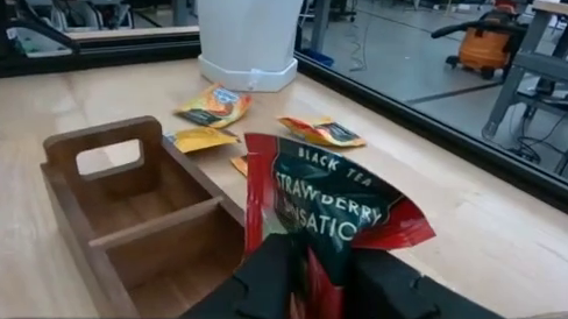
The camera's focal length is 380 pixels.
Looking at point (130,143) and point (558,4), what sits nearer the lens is point (130,143).
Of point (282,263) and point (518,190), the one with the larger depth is point (518,190).
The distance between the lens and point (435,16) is 4.97 m.
